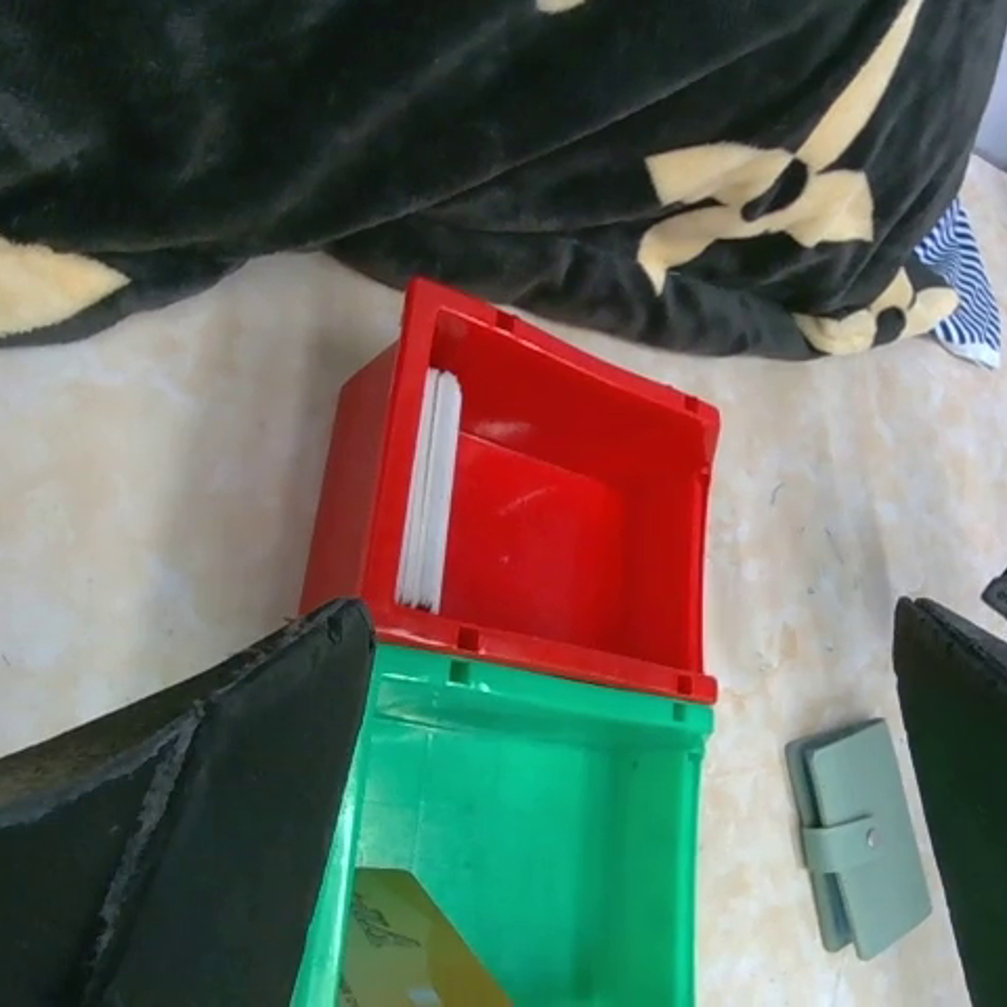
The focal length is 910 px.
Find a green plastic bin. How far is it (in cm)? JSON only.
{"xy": [525, 775], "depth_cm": 36.4}
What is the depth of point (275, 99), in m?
0.24
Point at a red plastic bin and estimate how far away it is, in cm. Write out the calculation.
Location: (586, 441)
Edges: (329, 444), (703, 522)
Span in pixels = sqrt((703 - 329)**2 + (522 - 444)**2) = 382 px
Actual span ~ 16.1 cm
Distance = focal length * actual span / span in pixels = 910 * 16.1 / 382 = 38.4 cm
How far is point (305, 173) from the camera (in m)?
0.27
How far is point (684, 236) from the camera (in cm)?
43.3
